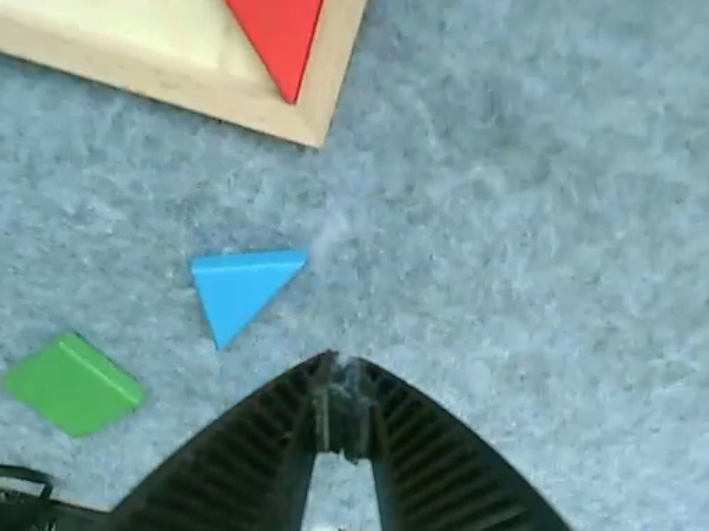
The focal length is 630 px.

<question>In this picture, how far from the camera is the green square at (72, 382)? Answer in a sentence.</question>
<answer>Its depth is about 0.222 metres.</answer>
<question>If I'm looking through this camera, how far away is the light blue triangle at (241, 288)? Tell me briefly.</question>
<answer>0.190 metres, roughly.</answer>
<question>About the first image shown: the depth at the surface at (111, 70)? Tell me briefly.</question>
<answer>Close to 0.156 metres.</answer>
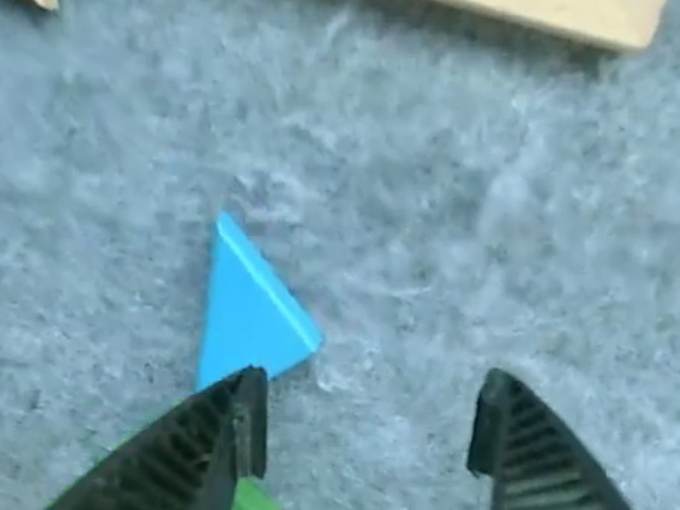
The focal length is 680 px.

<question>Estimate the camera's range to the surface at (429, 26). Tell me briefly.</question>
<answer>Around 0.132 metres.</answer>
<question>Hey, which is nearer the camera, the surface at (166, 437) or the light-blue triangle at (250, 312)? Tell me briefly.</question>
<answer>The surface at (166, 437), I think.</answer>
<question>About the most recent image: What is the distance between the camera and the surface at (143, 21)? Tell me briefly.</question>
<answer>Depth: 0.135 metres.</answer>
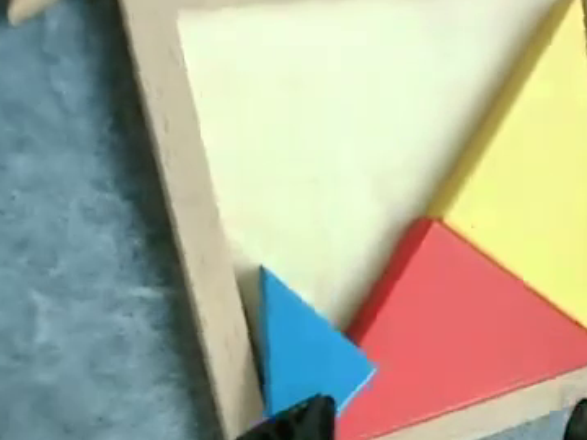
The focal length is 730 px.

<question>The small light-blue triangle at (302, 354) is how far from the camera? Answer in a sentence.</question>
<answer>Its depth is about 0.158 metres.</answer>
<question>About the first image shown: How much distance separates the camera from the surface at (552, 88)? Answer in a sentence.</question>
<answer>It's about 0.157 metres away.</answer>
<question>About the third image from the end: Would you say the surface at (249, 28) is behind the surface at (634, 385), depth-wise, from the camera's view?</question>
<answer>no</answer>
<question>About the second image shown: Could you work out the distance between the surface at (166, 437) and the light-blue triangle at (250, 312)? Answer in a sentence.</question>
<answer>My estimate is 0.040 metres.</answer>
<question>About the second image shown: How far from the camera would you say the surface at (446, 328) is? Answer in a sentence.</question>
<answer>I'd estimate 0.143 metres.</answer>
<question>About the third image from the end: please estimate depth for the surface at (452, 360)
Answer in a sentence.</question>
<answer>That's 0.210 metres.</answer>
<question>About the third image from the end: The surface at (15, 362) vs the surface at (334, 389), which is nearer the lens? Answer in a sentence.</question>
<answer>The surface at (334, 389) is the nearer one.</answer>
